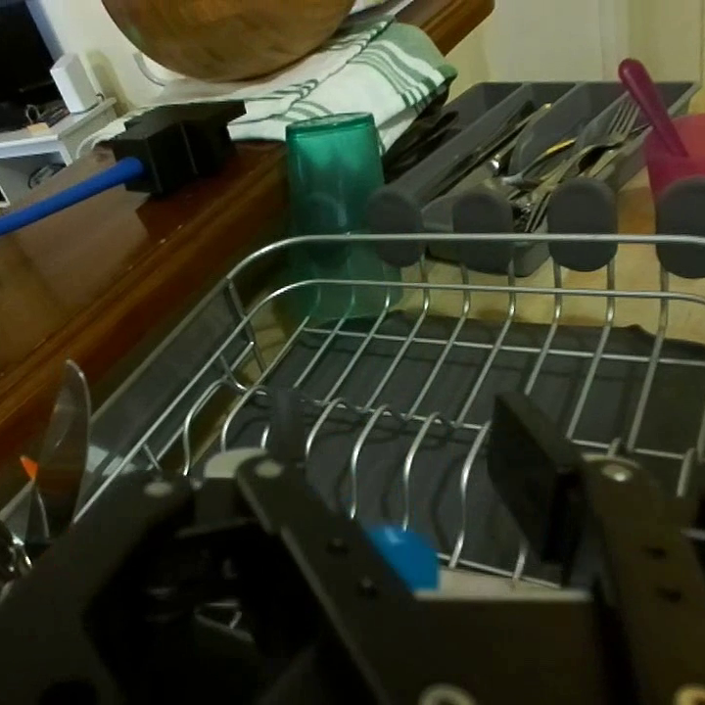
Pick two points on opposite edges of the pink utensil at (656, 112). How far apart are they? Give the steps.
Physical size ≈ 9.0 cm
Endpoints: (623, 59), (684, 156)
Size in the image = sqrt((684 - 623)^2 + (156 - 59)^2) = 115 px
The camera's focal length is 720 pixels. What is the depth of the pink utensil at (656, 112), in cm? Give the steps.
Depth = focal length * physical size / size in the image = 720 * 9.0 / 115 = 56.3 cm
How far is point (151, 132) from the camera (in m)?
0.54
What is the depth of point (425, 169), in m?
0.74
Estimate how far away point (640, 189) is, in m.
0.66
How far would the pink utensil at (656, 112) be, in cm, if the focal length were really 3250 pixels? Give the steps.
Depth = focal length * physical size / size in the image = 3250 * 9.0 / 115 = 254.3 cm
